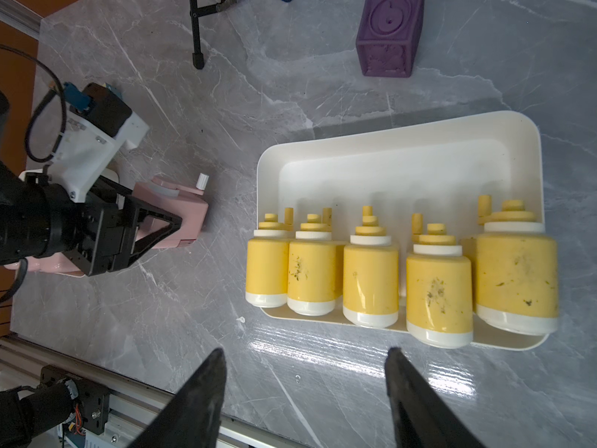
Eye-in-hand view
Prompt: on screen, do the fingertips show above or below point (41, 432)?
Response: above

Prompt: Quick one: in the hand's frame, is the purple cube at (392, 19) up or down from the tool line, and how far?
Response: up: 140 millimetres

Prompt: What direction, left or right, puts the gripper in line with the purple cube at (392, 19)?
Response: right

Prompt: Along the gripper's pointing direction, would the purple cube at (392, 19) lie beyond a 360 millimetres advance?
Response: no

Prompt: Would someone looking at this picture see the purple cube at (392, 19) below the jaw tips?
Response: no

